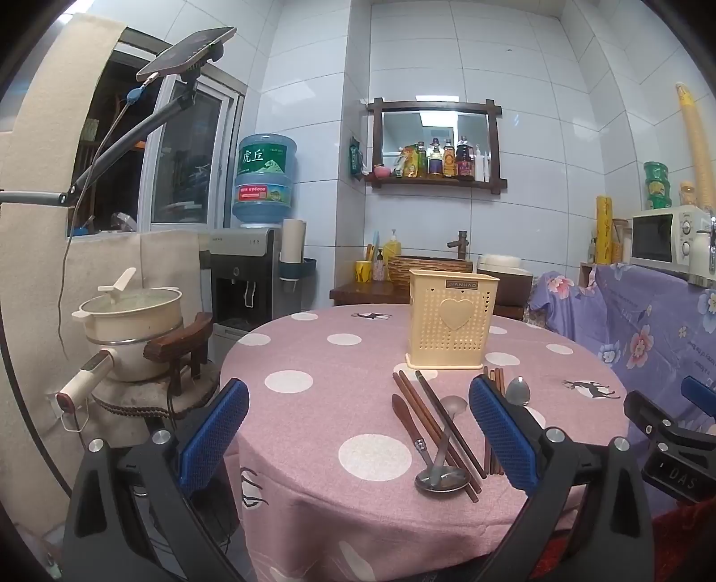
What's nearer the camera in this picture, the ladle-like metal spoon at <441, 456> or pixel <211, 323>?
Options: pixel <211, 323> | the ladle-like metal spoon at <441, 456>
the ladle-like metal spoon at <441, 456>
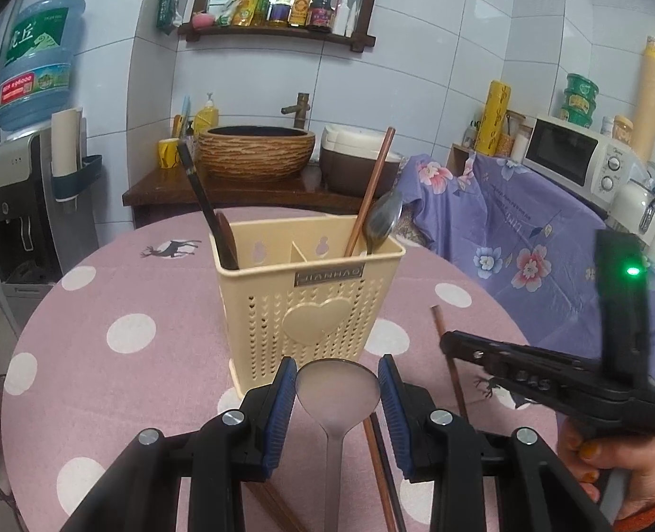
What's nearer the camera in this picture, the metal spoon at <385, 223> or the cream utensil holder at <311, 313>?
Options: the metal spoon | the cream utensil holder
the cream utensil holder
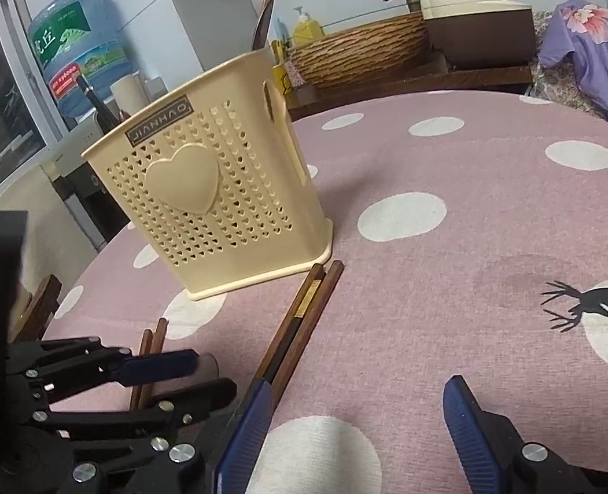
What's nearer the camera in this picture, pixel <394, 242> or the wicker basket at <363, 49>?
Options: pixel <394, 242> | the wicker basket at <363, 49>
pixel <394, 242>
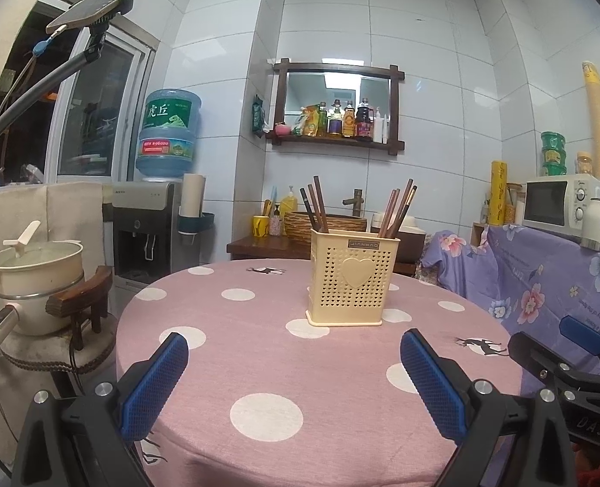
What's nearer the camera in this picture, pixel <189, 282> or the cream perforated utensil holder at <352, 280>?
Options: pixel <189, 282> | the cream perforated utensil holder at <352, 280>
the cream perforated utensil holder at <352, 280>
